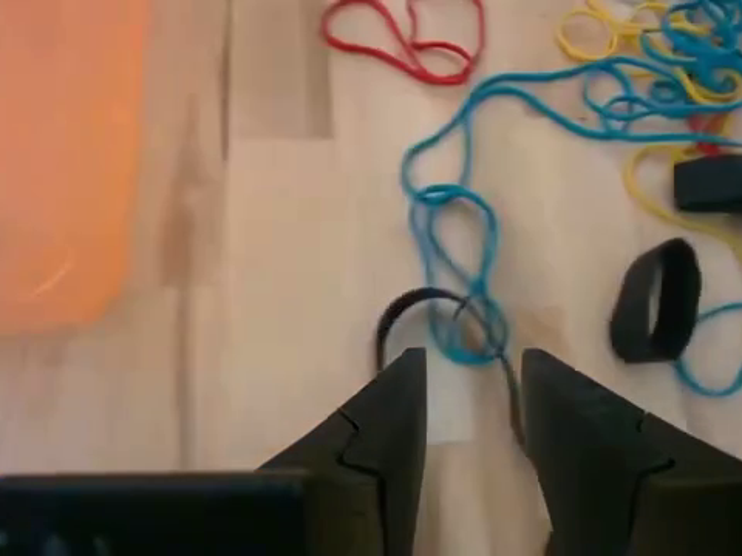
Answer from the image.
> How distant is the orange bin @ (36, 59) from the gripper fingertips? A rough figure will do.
About 22 centimeters.
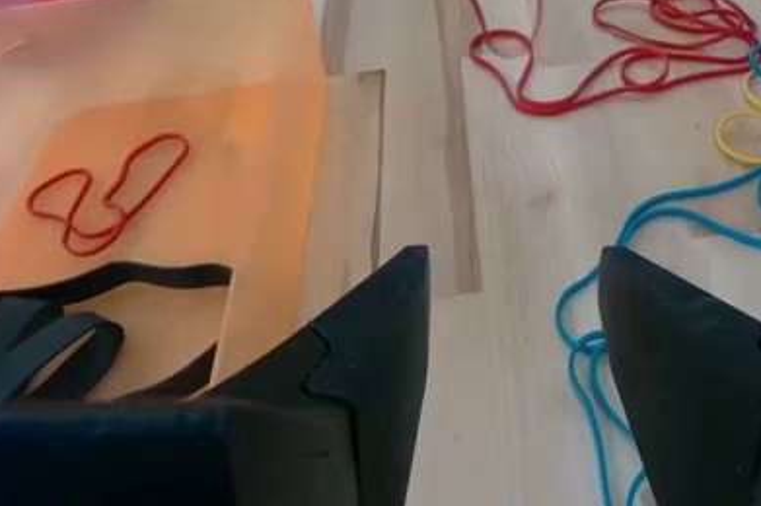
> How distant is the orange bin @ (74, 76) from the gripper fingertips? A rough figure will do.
About 35 centimeters.
